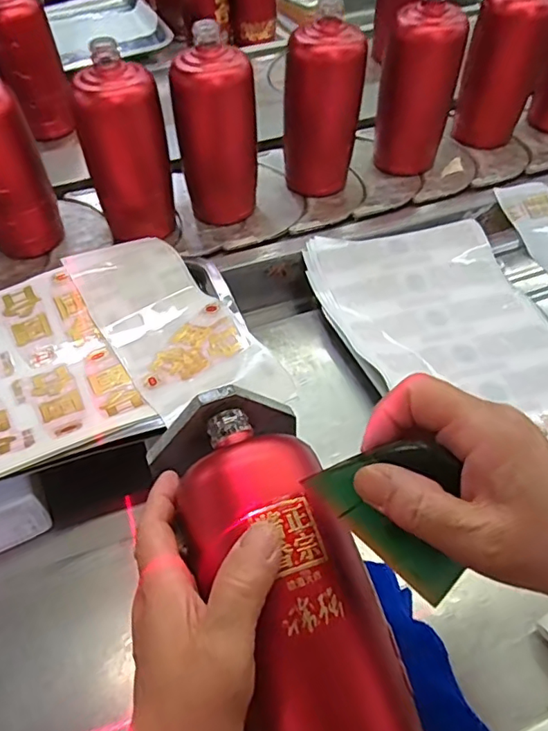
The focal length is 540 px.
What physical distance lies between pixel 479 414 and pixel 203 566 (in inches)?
5.73

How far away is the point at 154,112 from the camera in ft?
1.692

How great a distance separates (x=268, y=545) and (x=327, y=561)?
3.2 centimetres

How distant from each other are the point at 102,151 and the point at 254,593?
1.478 ft

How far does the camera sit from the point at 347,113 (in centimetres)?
59.5

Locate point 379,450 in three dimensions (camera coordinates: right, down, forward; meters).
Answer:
(0.047, 0.038, 0.243)

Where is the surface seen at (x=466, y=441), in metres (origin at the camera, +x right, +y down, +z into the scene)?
(0.078, 0.031, 0.224)

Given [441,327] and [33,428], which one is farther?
[441,327]

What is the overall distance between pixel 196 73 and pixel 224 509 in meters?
0.423

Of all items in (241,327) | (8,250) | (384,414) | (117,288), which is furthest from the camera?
(8,250)

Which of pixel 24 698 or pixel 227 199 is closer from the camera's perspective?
pixel 24 698

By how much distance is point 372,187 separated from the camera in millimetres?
667

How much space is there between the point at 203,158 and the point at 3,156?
0.192 m

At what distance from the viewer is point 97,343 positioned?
1.492 feet

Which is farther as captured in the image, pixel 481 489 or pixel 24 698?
pixel 24 698

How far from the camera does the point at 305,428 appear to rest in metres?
0.457

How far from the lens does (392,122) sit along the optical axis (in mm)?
648

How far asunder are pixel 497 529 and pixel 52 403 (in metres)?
0.326

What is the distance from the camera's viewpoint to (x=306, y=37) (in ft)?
1.793

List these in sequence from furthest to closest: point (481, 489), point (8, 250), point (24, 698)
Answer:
point (8, 250) > point (24, 698) > point (481, 489)

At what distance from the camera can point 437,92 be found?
0.618 m

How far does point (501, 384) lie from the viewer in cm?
47.3

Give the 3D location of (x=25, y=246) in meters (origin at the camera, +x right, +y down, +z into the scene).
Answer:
(-0.270, -0.128, 0.571)
